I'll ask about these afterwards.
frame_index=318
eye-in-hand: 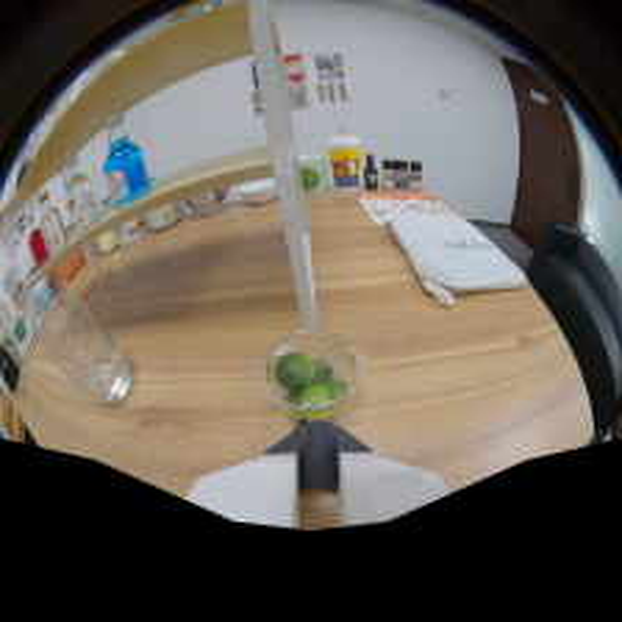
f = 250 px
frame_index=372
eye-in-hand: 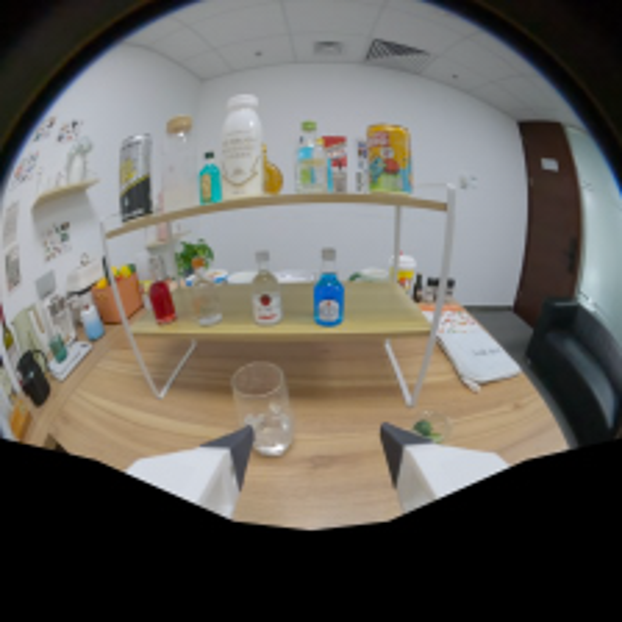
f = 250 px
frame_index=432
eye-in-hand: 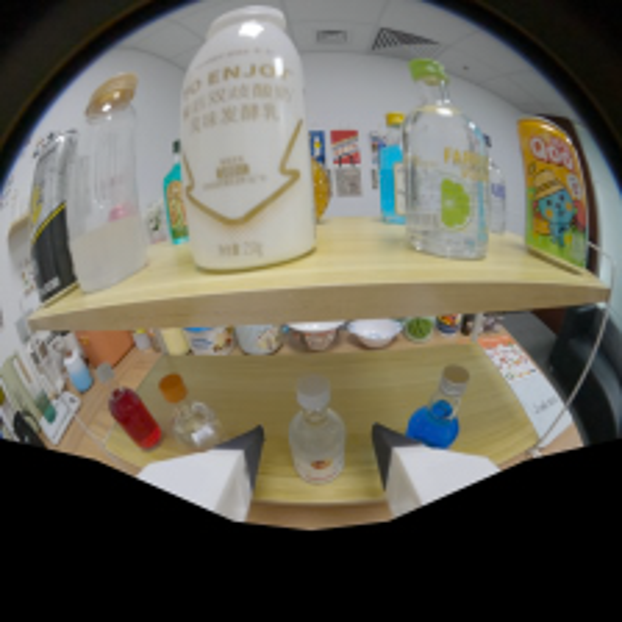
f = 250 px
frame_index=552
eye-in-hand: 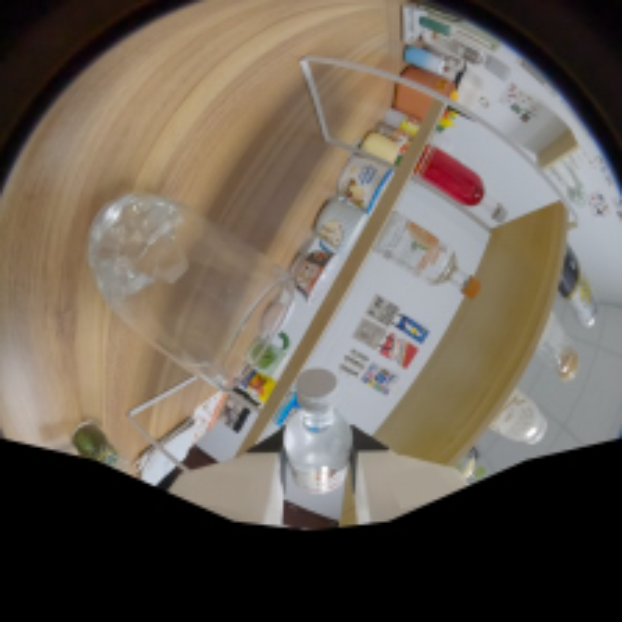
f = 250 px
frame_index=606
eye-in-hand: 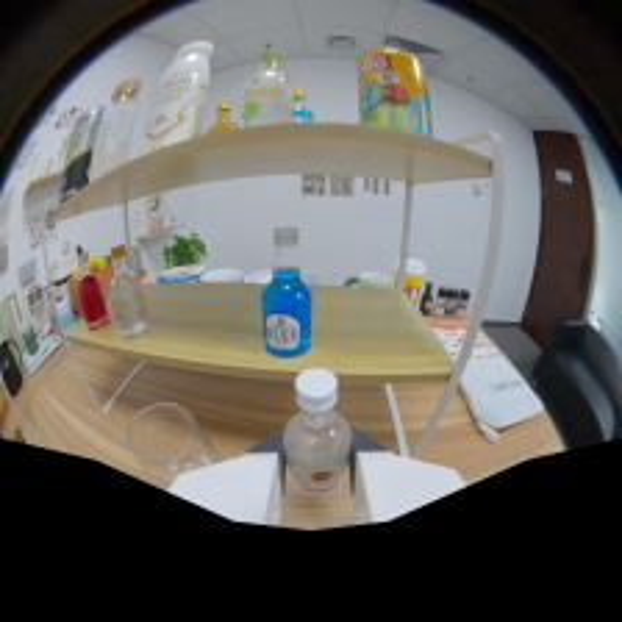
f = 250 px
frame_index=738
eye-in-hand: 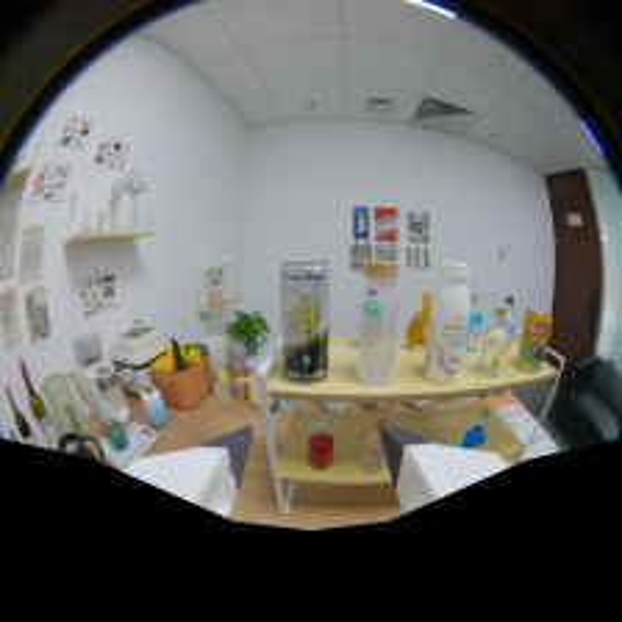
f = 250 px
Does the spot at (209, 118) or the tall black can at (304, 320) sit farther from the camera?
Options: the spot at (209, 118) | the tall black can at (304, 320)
the spot at (209, 118)
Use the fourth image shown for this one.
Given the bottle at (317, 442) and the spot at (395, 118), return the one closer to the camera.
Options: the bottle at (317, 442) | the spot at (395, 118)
the bottle at (317, 442)
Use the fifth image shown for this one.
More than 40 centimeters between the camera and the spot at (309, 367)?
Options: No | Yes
No
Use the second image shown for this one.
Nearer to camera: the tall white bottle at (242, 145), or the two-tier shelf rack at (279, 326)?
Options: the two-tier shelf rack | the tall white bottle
the tall white bottle
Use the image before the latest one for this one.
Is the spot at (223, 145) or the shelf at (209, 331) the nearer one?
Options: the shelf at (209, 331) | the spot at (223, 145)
the spot at (223, 145)
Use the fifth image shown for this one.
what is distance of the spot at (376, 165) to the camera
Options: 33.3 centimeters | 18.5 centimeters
18.5 centimeters
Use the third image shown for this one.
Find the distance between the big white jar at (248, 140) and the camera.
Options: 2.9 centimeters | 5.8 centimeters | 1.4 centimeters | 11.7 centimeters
5.8 centimeters
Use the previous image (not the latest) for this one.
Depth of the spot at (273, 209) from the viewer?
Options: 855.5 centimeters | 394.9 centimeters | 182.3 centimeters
182.3 centimeters
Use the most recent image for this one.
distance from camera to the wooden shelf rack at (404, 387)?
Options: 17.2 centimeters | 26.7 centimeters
26.7 centimeters
